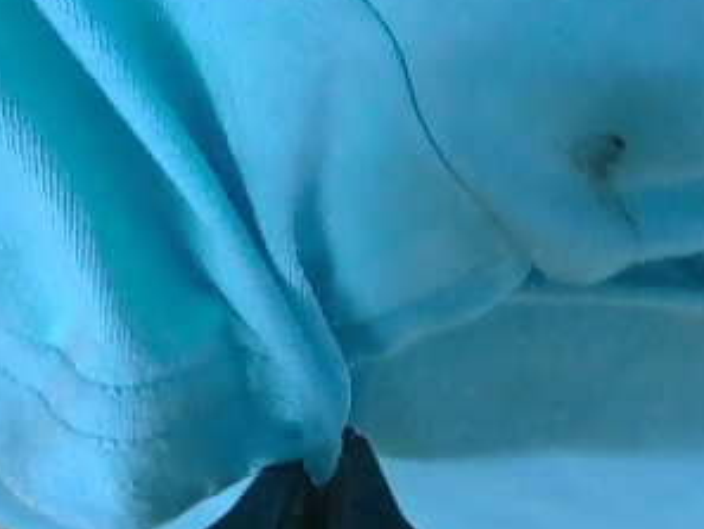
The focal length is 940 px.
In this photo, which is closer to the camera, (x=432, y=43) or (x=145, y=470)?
(x=432, y=43)

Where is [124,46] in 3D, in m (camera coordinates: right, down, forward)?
(-0.025, -0.024, 0.107)

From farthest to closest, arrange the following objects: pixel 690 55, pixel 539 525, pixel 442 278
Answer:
pixel 539 525
pixel 442 278
pixel 690 55

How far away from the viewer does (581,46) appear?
9.8 cm

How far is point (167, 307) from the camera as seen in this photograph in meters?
0.120

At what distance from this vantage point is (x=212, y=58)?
107 mm

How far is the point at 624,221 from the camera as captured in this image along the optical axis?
0.108m

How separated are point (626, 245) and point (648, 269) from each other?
0.014 metres

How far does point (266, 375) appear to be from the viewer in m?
0.129

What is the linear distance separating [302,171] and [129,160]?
0.069 feet

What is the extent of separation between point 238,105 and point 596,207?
1.67 inches

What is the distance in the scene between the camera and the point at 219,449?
5.10 inches

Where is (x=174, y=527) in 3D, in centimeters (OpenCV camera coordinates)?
(-3.1, 4.6, 16.0)

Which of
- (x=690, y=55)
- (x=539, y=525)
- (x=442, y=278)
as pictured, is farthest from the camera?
(x=539, y=525)

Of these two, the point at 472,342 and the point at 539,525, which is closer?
the point at 472,342

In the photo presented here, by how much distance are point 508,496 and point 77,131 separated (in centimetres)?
9.2

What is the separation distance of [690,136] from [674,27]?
0.038 feet

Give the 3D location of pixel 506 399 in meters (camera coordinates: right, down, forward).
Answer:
(0.024, 0.021, 0.143)

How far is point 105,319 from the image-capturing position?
116mm

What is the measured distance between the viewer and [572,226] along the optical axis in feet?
0.353

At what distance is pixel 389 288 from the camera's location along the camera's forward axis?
0.124m

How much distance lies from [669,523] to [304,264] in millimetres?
80

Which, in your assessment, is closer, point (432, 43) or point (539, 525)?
point (432, 43)
